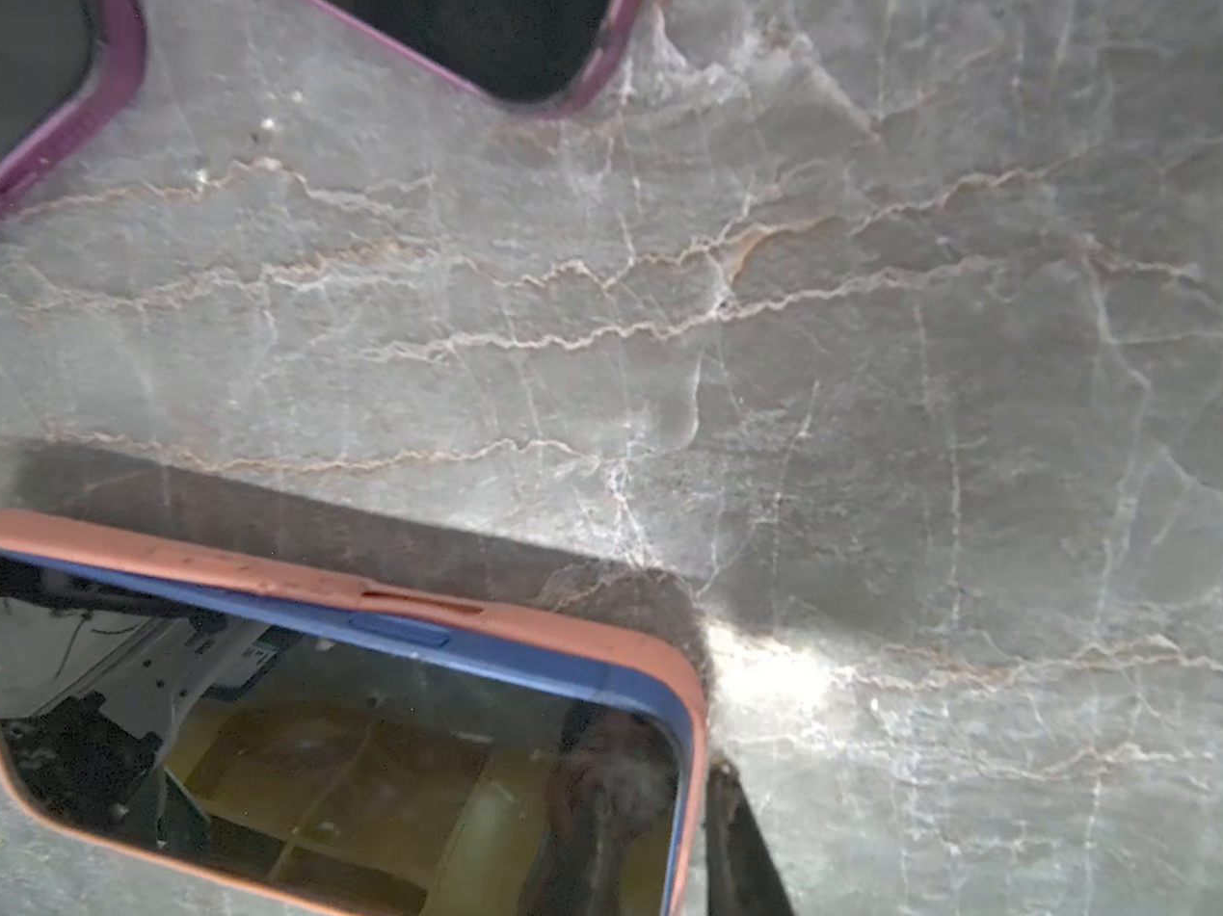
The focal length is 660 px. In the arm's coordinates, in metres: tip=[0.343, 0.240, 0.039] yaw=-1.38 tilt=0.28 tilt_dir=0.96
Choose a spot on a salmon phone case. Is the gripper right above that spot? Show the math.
Salmon phone case: at (309, 581)
Going straight down, the gripper lands at: (668, 748)
Error right in the picture ≈ -0.067 m
Error up in the picture ≈ 0.021 m
Picture right, in the arm's axes = (cos(yaw), sin(yaw)) = (cos(-1.38), sin(-1.38)) = (0.190, -0.982)
Picture up, in the arm's axes = (-sin(yaw), cos(yaw)) = (0.982, 0.190)
Move = error right × picture right + error up × picture up = -0.067 × (0.190, -0.982) + 0.021 × (0.982, 0.190) = (0.008, 0.070) m
Goal = tip + move = (0.343, 0.240) + (0.008, 0.070) = (0.351, 0.310) m
Distance to move = √(0.008² + 0.070²) = 0.070 m
Lined up (within 0.02 m)? 0.070 ≥ 0.02, so no
